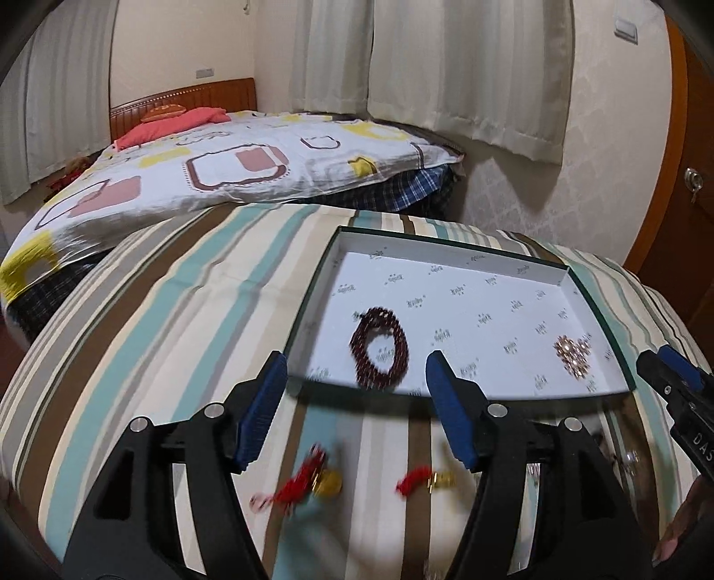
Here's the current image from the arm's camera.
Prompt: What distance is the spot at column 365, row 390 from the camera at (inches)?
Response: Roughly 6.4 in

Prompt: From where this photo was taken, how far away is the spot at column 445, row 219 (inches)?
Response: Roughly 43.5 in

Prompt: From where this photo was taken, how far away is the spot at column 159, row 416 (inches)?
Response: Roughly 6.1 in

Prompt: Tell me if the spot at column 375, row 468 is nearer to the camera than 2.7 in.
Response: No

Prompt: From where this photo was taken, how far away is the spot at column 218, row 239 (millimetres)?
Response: Roughly 358 mm

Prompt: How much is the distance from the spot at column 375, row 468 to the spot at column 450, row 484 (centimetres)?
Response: Roughly 5.2 cm

